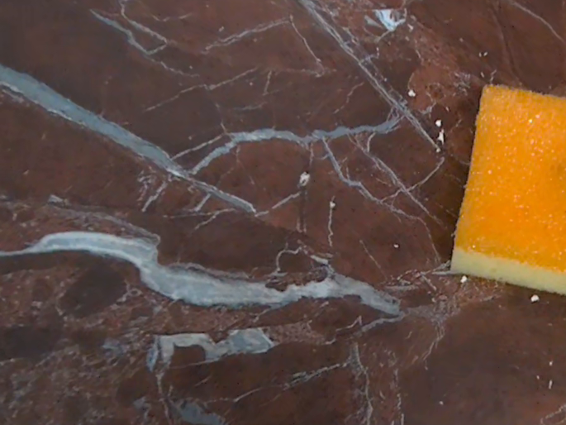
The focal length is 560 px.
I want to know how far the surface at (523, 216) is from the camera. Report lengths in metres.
about 0.184 m
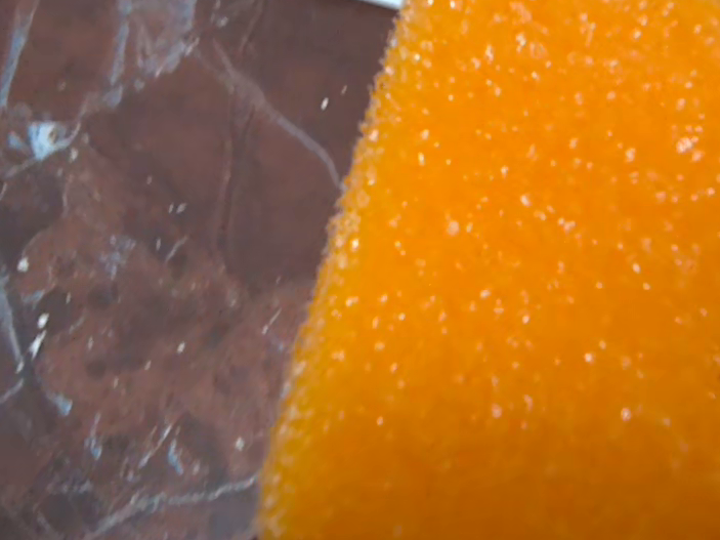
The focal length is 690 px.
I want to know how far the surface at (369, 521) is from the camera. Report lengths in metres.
about 0.090 m
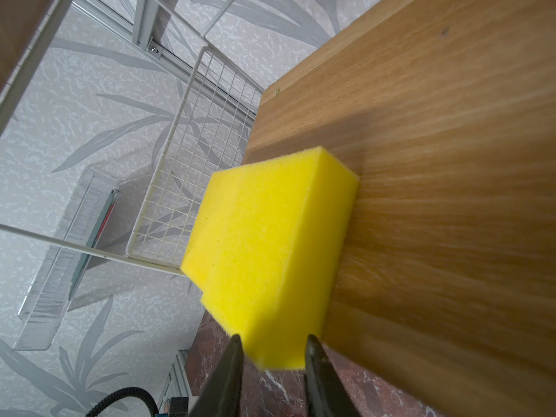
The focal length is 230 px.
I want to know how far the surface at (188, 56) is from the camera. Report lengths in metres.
about 0.551 m
